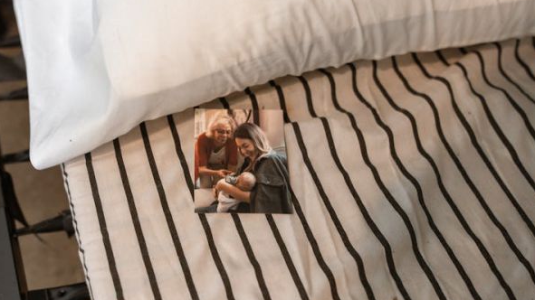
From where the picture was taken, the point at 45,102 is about 728 millimetres away.
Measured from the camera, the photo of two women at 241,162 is 728 millimetres away.
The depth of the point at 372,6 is 692 millimetres.
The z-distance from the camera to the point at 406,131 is 747 millimetres.
